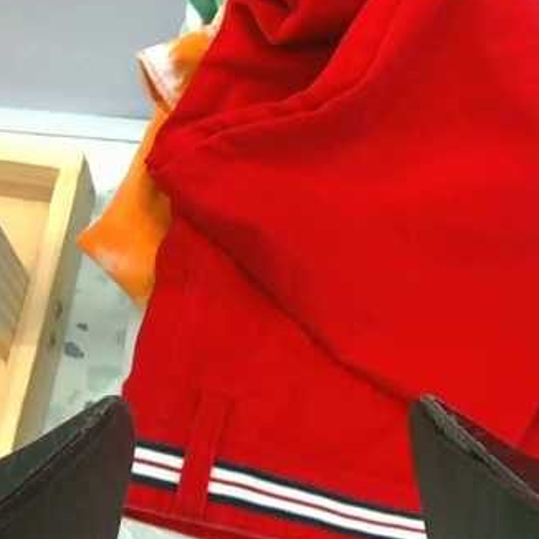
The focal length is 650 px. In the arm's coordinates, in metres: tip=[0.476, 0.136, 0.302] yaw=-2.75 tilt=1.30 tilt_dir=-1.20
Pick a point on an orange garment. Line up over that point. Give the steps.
Orange garment: at (129, 233)
Where the gripper would land: (243, 507)
Gap right in the picture ≈ -0.056 m
Gap up in the picture ≈ 0.123 m
Picture right, in the arm's axes = (cos(yaw), sin(yaw)) = (cos(-2.75), sin(-2.75)) = (-0.924, -0.382)
Picture up, in the arm's axes = (-sin(yaw), cos(yaw)) = (0.382, -0.924)
Move = gap right × picture right + gap up × picture up = -0.056 × (-0.924, -0.382) + 0.123 × (0.382, -0.924) = (0.099, -0.092) m
New position = tip + move = (0.476, 0.136) + (0.099, -0.092) = (0.575, 0.044) m
Distance to move = √(0.099² + (-0.092)²) = 0.135 m
Already lined up (within 0.02 m)? 0.135 ≥ 0.02, so no
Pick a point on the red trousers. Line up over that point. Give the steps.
Red trousers: at (394, 207)
Where the gripper would land: (243, 507)
Gap right in the picture ≈ 0.069 m
Gap up in the picture ≈ 0.139 m
Picture right, in the arm's axes = (cos(yaw), sin(yaw)) = (cos(-2.75), sin(-2.75)) = (-0.924, -0.382)
Picture up, in the arm's axes = (-sin(yaw), cos(yaw)) = (0.382, -0.924)
Move = gap right × picture right + gap up × picture up = 0.069 × (-0.924, -0.382) + 0.139 × (0.382, -0.924) = (-0.011, -0.155) m
New position = tip + move = (0.476, 0.136) + (-0.011, -0.155) = (0.465, -0.019) m
Distance to move = √((-0.011)² + (-0.155)²) = 0.155 m
Already lined up (within 0.02 m)? 0.155 ≥ 0.02, so no
